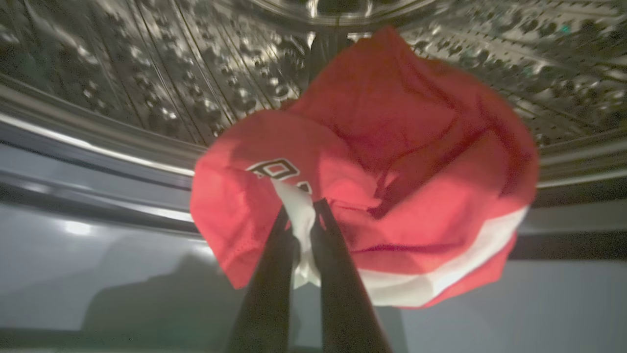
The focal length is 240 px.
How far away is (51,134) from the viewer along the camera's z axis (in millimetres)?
116

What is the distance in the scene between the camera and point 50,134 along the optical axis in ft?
0.38

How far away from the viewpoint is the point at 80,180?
4.77 inches

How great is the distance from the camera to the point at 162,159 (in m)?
0.14

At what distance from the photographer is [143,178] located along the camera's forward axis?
0.436ft

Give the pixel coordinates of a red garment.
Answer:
(401, 147)
